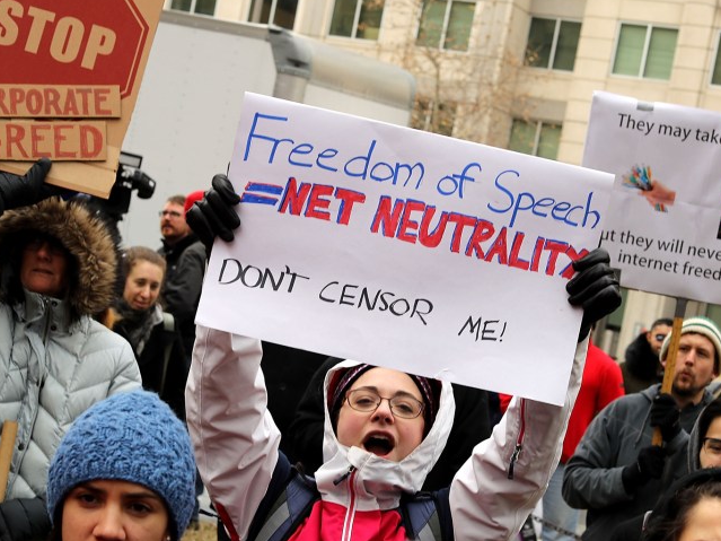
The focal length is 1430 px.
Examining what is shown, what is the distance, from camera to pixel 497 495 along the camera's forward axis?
3.71m

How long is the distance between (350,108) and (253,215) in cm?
1019

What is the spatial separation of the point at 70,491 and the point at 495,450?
3.56 feet

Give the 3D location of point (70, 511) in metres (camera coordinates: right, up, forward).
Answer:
(-0.70, -0.58, 3.44)

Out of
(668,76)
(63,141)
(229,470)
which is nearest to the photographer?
(229,470)

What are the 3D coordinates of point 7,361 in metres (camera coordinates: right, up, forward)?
(-1.25, -0.32, 5.05)

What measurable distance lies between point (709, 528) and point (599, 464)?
9.26 ft

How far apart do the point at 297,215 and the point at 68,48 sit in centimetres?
155

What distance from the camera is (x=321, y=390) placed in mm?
5633

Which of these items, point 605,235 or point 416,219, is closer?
point 416,219

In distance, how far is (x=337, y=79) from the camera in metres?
13.7

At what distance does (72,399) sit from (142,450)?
1.72m

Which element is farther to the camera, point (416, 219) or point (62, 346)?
point (62, 346)

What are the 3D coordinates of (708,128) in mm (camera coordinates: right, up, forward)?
(1557, 637, 6387)

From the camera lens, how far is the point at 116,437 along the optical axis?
3.47 metres

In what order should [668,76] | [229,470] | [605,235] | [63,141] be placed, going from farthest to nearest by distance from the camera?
1. [668,76]
2. [605,235]
3. [63,141]
4. [229,470]

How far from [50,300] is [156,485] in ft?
6.35

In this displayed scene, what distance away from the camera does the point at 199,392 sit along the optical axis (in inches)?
142

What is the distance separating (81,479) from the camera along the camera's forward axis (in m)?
3.43

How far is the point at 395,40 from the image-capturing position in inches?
1430

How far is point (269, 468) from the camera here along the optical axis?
12.2ft

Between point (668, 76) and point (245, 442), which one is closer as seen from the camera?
point (245, 442)

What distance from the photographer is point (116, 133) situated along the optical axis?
4824 mm
